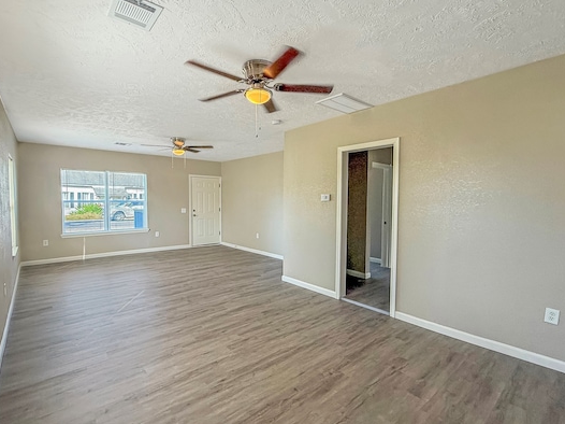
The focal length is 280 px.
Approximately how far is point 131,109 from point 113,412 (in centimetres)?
326

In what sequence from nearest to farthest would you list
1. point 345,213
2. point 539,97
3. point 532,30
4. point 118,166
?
1. point 532,30
2. point 539,97
3. point 345,213
4. point 118,166

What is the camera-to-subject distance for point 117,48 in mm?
2140

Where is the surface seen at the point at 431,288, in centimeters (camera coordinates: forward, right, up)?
(319, 162, -84)

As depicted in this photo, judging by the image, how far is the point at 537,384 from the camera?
2.29 m

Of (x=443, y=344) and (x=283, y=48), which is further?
(x=443, y=344)

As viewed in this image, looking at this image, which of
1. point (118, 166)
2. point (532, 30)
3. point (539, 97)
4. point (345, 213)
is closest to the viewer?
point (532, 30)

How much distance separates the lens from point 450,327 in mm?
3050

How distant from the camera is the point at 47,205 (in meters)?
5.83

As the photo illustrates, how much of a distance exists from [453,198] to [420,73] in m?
1.28

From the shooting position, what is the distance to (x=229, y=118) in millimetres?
4015

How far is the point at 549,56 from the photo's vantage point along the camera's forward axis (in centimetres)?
243

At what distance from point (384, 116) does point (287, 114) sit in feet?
4.04

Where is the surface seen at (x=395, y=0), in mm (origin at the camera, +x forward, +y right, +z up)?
(1694, 657, 1235)

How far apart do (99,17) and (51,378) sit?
105 inches

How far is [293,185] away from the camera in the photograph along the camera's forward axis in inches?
186

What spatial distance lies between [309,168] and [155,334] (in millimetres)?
3049

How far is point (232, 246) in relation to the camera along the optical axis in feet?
26.7

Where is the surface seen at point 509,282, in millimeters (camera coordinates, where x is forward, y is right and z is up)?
(2698, 2073, -645)

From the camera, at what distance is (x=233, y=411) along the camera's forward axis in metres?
1.90

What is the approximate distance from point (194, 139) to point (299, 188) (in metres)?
2.36

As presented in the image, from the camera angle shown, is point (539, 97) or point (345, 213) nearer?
point (539, 97)

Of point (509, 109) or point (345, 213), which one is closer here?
point (509, 109)
